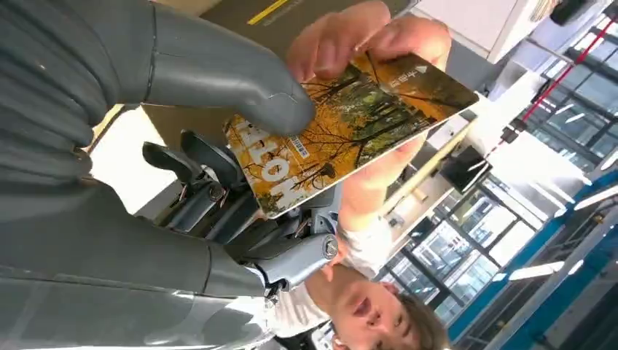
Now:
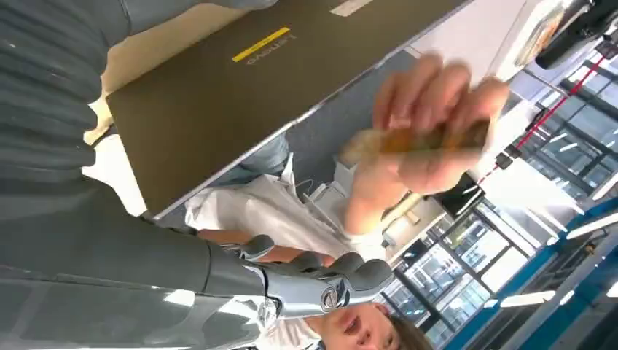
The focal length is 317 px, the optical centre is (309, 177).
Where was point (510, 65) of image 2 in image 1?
[525, 21]
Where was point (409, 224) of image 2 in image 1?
[417, 202]
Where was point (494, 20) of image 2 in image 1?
out of view
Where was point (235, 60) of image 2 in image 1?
[251, 23]
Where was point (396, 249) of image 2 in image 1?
[404, 227]
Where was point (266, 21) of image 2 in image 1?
out of view
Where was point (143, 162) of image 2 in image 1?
[169, 125]
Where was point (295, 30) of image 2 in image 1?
out of view
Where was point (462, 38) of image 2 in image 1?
out of view
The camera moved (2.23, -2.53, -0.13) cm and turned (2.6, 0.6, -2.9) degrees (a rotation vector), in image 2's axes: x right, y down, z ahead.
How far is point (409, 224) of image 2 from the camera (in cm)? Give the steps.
Match in image 1: (417, 202)
Lens distortion: small
Corrected for the turn = (417, 202) rotated by (-2.6, -0.6, 2.9) degrees = (412, 222)
Shift in x = 412 - 409 = 3 px, too small to triangulate
Depth by eye ≈ 292.7 cm
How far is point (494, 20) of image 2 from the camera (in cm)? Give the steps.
Match in image 1: out of view, so can't triangulate
Depth by eye ≈ 45.7 cm
